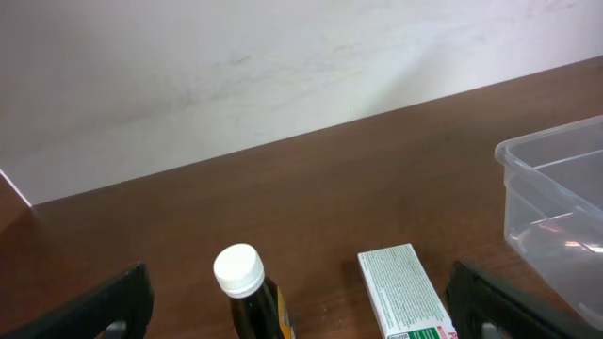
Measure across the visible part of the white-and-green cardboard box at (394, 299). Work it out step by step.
Actual size: about 5.1 cm
Edges: (373, 307), (432, 287)
Size in pixels = sqrt((432 - 373)^2 + (307 - 287)^2) = 62 px
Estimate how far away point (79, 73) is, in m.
0.552
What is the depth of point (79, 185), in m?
0.656
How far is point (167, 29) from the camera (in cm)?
53.2
